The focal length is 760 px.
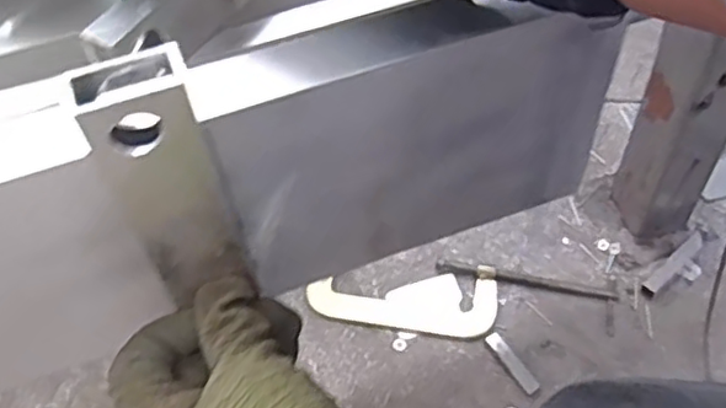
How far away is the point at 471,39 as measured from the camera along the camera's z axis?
322 millimetres

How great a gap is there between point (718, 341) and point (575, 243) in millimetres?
208

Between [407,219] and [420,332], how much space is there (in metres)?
0.56

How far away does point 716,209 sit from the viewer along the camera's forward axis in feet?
3.38

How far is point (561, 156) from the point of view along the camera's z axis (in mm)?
416

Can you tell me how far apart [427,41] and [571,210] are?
763 mm

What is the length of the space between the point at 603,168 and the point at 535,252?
0.18 meters

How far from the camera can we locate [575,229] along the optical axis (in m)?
1.02

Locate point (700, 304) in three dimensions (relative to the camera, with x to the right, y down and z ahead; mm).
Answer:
(422, 125, 946)

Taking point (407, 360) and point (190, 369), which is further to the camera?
point (407, 360)

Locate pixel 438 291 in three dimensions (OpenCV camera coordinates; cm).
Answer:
(9.7, 11.2, 97.1)

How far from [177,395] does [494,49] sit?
0.20 metres

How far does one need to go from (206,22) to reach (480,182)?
167 millimetres

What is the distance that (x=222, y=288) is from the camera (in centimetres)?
35.6

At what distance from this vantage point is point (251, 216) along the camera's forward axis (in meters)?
0.36

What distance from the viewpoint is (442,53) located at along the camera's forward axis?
1.059ft

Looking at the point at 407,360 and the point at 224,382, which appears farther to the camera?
the point at 407,360

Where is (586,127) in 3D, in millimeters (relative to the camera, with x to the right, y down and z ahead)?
(118, -41, 402)

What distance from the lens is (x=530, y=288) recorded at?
971mm

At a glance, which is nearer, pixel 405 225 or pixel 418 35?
pixel 418 35

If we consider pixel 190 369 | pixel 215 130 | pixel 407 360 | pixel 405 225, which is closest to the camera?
pixel 215 130

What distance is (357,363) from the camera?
36.73 inches

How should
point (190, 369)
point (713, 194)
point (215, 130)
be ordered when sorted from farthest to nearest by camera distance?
point (713, 194) → point (190, 369) → point (215, 130)
